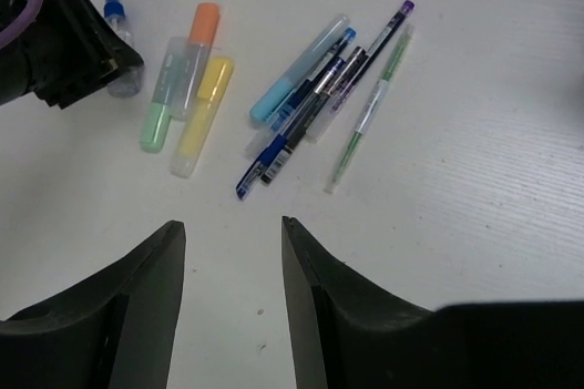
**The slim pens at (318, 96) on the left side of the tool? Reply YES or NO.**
NO

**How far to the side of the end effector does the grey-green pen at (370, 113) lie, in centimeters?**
10.5 centimeters right

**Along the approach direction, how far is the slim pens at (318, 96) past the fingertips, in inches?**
about 8.2 inches

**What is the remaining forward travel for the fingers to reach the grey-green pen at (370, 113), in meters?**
about 0.182 meters

